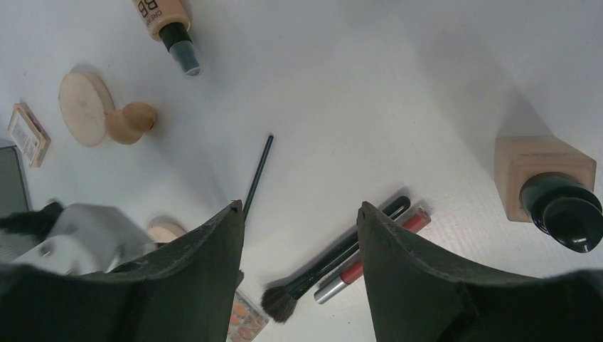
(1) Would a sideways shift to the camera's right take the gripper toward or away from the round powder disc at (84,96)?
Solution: away from
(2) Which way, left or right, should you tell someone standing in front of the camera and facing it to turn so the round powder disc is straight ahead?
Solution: right
